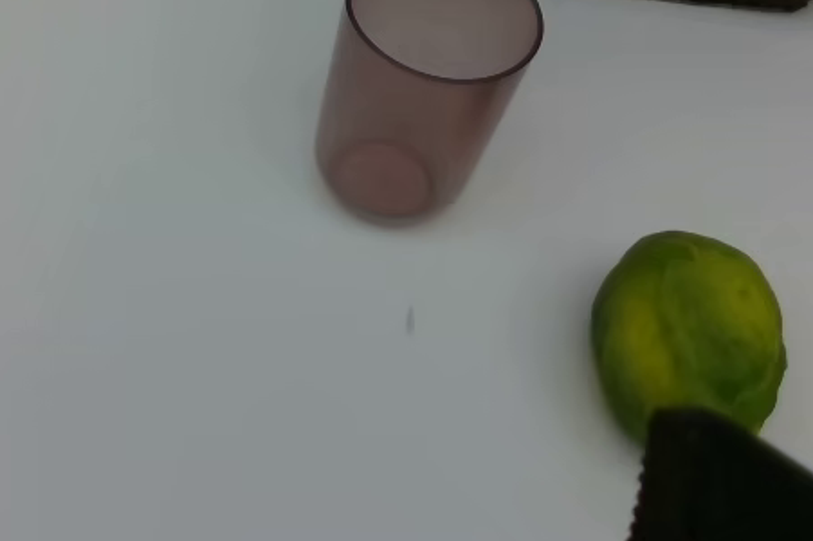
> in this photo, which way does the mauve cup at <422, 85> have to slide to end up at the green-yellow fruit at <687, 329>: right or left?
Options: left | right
right
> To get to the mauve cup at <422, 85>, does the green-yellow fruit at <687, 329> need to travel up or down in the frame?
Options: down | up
up
